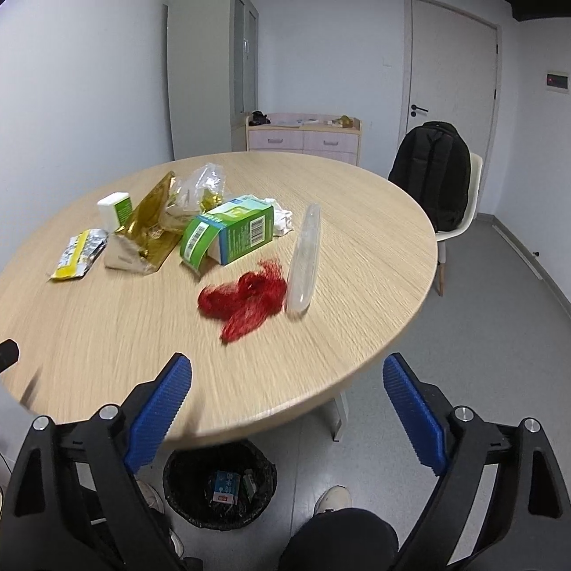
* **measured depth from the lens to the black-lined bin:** 62 centimeters
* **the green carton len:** 11 centimeters
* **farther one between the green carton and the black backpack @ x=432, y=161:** the black backpack
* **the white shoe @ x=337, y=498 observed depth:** 58 centimeters
